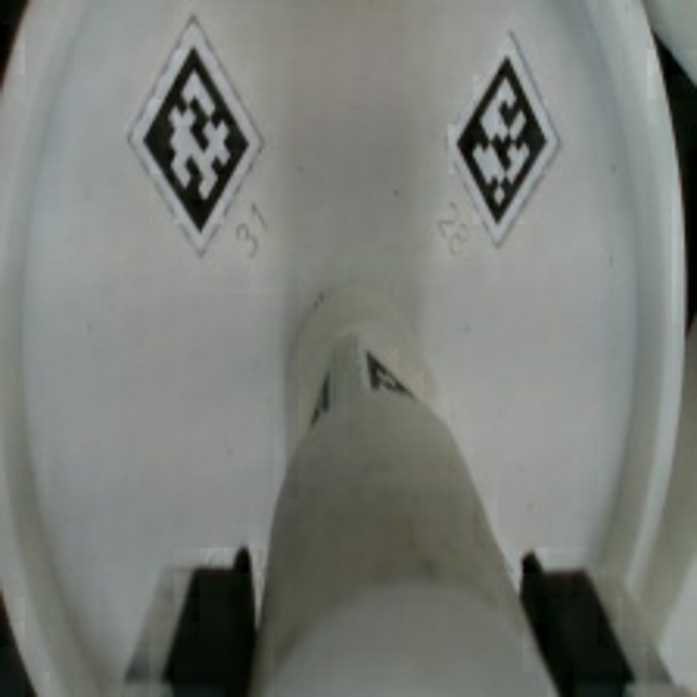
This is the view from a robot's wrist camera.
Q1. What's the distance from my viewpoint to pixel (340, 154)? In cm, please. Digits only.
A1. 13.6

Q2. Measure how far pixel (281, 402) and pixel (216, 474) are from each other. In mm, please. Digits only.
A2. 23

